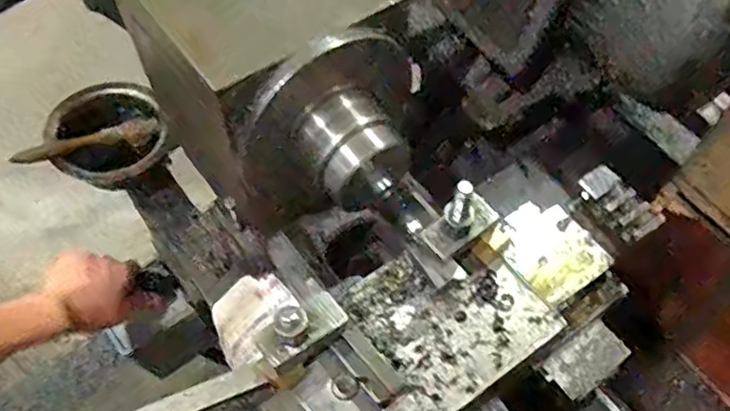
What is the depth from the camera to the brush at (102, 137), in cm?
67.7
